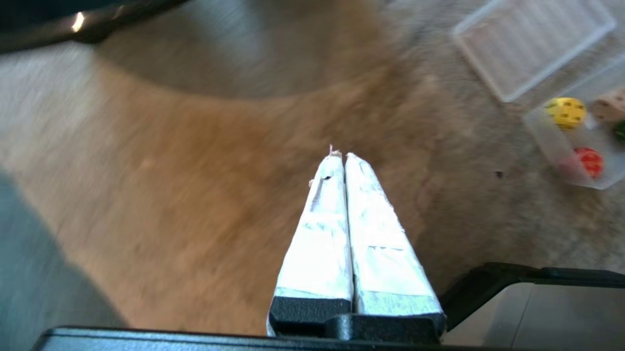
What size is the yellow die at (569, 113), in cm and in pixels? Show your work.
Actual size ≈ 6.1 cm
Edge pixels: (557, 97), (578, 125)
Apparent size = sqrt((578 - 557)^2 + (125 - 97)^2) = 35 px
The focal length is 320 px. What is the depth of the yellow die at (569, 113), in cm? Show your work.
Distance = focal length * actual size / apparent size = 320 * 6.1 / 35 = 55.8 cm
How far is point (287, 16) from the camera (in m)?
0.648
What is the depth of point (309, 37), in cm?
64.5
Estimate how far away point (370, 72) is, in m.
0.641
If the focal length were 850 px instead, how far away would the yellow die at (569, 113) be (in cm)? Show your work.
Distance = focal length * actual size / apparent size = 850 * 6.1 / 35 = 148.1 cm
